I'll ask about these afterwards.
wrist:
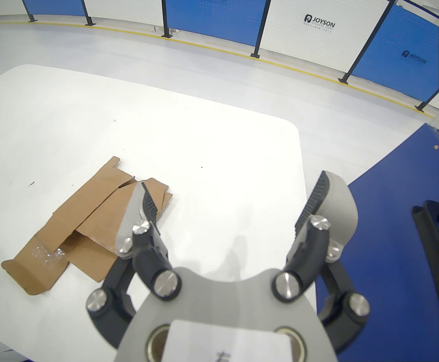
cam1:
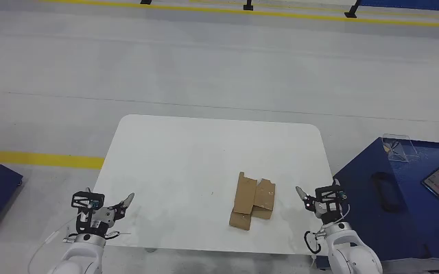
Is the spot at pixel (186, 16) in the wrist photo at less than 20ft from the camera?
Yes
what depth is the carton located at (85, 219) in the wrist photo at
Approx. 0.7ft
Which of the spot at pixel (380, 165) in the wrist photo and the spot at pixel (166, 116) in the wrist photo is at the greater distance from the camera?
The spot at pixel (166, 116) in the wrist photo
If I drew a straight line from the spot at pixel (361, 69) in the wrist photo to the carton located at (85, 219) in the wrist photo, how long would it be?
Approx. 11.6ft
